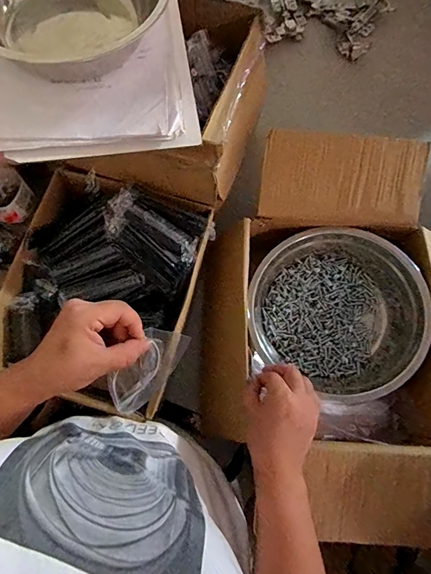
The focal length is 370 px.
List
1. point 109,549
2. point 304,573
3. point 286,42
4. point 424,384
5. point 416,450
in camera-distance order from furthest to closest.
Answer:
point 286,42 > point 424,384 > point 416,450 > point 304,573 > point 109,549

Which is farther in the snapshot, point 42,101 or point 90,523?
point 42,101

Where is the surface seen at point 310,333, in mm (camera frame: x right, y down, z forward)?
(148, 71, 596)

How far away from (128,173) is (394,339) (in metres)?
0.470

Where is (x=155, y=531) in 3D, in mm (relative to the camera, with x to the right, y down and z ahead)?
(-44, 177, 279)

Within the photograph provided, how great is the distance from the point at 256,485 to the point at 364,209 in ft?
1.305

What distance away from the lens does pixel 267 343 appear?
574 millimetres

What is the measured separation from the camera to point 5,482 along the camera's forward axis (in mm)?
267

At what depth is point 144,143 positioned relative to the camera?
0.418 m

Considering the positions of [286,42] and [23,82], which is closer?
[23,82]

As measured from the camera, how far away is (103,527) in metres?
0.269

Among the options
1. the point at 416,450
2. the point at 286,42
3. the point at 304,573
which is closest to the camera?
the point at 304,573

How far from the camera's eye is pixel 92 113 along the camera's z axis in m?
0.423

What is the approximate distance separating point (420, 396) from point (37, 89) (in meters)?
0.625

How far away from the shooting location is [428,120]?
76.1 cm

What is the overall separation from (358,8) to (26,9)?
0.701 metres

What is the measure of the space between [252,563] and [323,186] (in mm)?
468

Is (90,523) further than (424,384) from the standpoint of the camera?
No

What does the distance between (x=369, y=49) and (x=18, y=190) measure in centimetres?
76.1

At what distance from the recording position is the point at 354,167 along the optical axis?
54.1 centimetres

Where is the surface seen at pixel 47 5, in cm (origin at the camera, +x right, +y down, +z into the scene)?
(-22.9, -38.3, 48.3)

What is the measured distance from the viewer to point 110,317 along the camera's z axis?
1.115 ft

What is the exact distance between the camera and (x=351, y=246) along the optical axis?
24.48 inches
